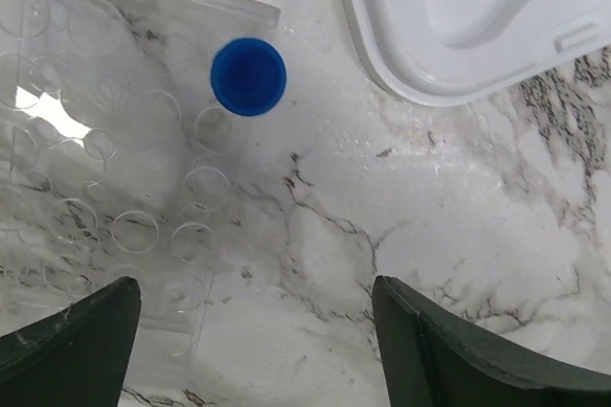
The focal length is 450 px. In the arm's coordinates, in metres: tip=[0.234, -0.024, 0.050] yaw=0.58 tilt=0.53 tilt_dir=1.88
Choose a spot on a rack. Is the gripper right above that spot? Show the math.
Rack: at (84, 182)
Where the gripper would land: (247, 241)
Gap right in the image ≈ -0.060 m
Gap up in the image ≈ 0.027 m
Image right, in the arm's axes = (cos(yaw), sin(yaw)) = (cos(0.58), sin(0.58)) = (0.836, 0.548)
Image up, in the arm's axes = (-sin(yaw), cos(yaw)) = (-0.548, 0.836)
Move = gap right * image right + gap up * image up = -0.060 * (0.836, 0.548) + 0.027 * (-0.548, 0.836) = (-0.065, -0.010) m
New position = tip + move = (0.234, -0.024) + (-0.065, -0.010) = (0.169, -0.034) m
Length of the move = sqrt((-0.065)^2 + (-0.010)^2) = 0.066 m
Lined up (within 0.02 m)? 0.066 >= 0.02, so no
